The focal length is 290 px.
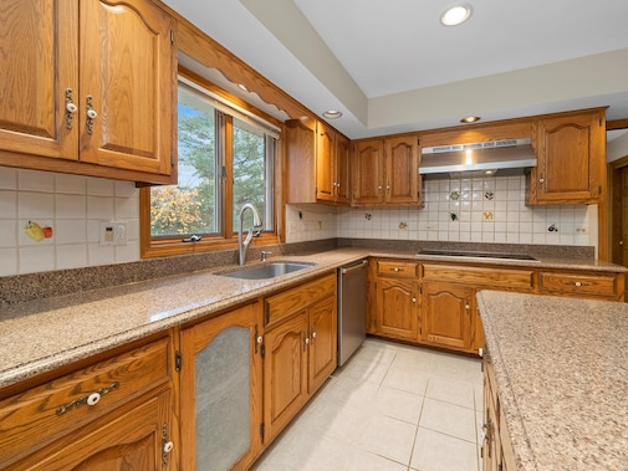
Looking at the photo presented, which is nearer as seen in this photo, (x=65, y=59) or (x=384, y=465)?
(x=65, y=59)

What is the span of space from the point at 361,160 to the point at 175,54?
212 cm

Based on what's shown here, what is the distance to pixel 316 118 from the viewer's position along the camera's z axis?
2.48 meters

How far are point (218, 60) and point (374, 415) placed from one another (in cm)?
221

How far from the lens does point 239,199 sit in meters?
2.24

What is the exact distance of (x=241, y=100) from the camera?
6.92ft

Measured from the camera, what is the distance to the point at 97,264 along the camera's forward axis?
1.31 metres

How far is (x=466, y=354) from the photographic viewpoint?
8.09ft

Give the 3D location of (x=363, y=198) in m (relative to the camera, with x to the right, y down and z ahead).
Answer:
(0.54, -0.40, 3.06)

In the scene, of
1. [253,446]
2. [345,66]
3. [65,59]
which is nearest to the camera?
[65,59]

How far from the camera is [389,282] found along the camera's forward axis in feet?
8.83

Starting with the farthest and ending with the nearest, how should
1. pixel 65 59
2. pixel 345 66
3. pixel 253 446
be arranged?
1. pixel 345 66
2. pixel 253 446
3. pixel 65 59

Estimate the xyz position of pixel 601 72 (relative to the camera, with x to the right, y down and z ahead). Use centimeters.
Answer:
(199, -112, 190)

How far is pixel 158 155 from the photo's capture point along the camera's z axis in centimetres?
121

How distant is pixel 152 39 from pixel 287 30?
0.68 meters

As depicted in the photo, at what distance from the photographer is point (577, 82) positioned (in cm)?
196

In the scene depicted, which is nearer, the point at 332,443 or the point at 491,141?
the point at 332,443

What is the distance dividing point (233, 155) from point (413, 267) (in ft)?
5.83

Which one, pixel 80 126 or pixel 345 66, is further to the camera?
pixel 345 66

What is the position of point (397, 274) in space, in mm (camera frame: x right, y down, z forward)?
(782, 356, 2650)

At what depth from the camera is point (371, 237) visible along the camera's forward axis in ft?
11.0

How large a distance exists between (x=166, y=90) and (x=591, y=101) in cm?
276

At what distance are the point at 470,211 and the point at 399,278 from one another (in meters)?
1.02
